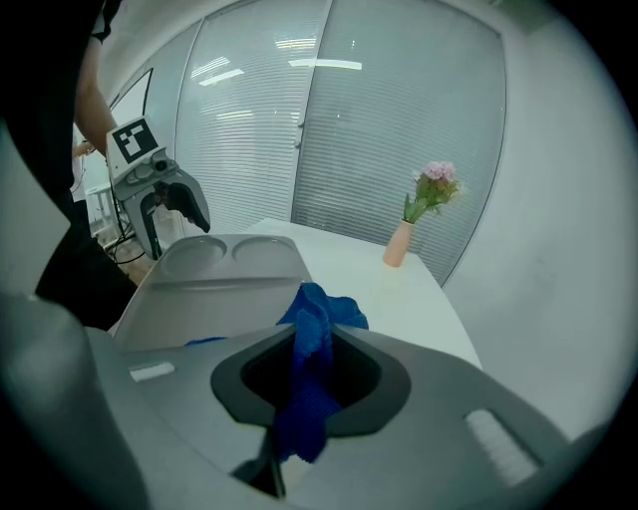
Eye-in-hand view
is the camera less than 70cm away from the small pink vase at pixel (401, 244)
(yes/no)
Yes
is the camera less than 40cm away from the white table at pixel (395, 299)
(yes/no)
Yes
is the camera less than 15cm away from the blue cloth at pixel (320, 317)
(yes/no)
Yes
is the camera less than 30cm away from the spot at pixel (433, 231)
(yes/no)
No
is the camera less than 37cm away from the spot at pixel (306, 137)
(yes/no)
No
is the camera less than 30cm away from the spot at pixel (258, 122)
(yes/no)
No
